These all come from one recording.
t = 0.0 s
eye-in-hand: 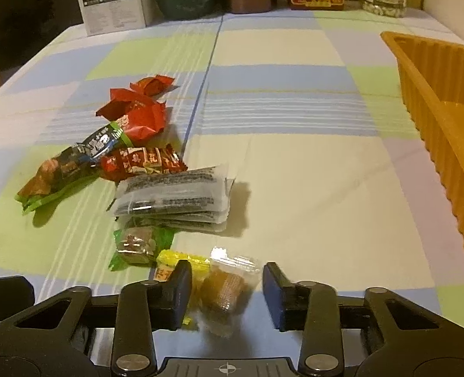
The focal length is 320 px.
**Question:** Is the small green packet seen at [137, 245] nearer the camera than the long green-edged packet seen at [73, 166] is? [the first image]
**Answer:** Yes.

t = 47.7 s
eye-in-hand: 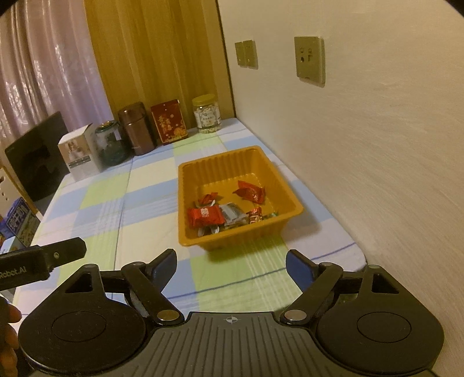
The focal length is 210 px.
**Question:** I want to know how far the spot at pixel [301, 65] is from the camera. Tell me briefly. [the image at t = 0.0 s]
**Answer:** It's roughly 14.6 in from the lens.

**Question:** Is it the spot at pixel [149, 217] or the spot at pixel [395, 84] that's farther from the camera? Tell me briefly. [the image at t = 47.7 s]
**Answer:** Probably the spot at pixel [149, 217].

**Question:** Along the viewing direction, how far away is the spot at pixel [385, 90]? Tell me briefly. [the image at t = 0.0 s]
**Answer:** 12.6 in or so.

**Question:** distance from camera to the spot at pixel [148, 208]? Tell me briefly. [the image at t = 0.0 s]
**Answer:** 8.0 in, roughly.

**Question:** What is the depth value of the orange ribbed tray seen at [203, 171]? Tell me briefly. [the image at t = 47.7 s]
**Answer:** The orange ribbed tray seen at [203, 171] sits about 21.6 in away.

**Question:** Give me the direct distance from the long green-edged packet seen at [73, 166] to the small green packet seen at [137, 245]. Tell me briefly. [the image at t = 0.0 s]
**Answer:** Looks like 4.1 in.

